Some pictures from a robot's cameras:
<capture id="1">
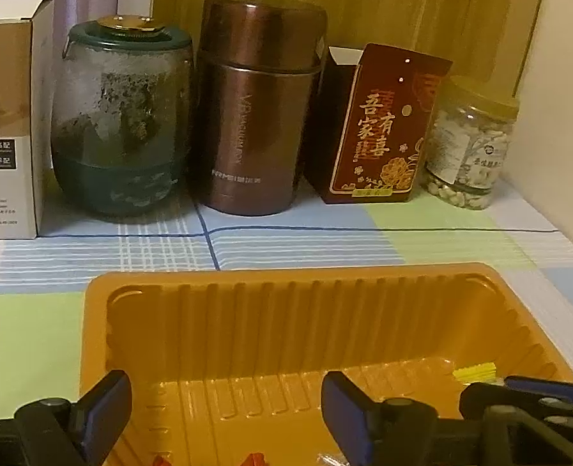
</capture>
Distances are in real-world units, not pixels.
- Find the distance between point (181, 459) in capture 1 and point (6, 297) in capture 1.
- Approx. 174 mm.
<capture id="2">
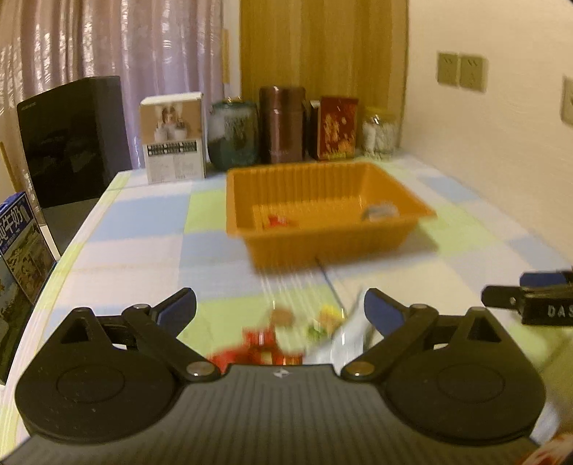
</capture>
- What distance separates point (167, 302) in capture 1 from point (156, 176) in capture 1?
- Approx. 162 mm.
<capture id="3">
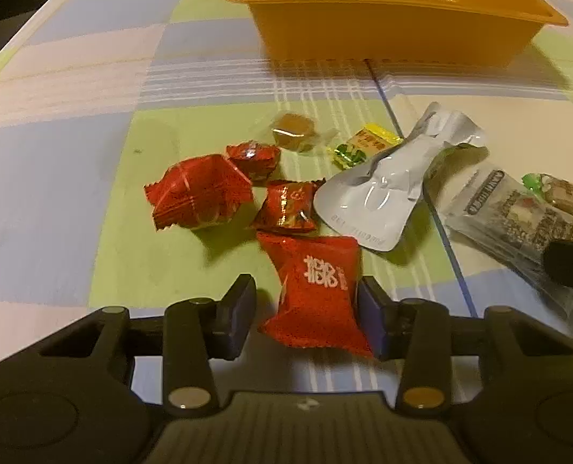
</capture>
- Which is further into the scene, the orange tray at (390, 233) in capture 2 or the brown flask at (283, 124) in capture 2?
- The brown flask.
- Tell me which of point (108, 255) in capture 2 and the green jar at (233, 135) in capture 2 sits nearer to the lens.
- Point (108, 255) in capture 2.
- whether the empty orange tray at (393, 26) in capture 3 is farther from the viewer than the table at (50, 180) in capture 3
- Yep.
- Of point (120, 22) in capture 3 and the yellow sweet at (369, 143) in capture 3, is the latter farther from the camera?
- Nope.
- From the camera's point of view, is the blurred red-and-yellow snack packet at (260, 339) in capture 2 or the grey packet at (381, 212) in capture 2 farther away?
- The grey packet.
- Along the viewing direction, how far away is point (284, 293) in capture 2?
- Approx. 303 mm.
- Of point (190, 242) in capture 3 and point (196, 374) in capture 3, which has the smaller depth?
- Point (196, 374) in capture 3.
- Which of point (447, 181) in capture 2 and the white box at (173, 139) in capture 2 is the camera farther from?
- Point (447, 181) in capture 2.
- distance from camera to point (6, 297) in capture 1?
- Approx. 293 mm.
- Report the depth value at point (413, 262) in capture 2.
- Approx. 343 mm.
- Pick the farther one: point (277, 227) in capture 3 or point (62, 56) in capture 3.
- Point (62, 56) in capture 3.
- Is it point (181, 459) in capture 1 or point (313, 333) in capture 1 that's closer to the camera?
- Point (181, 459) in capture 1.
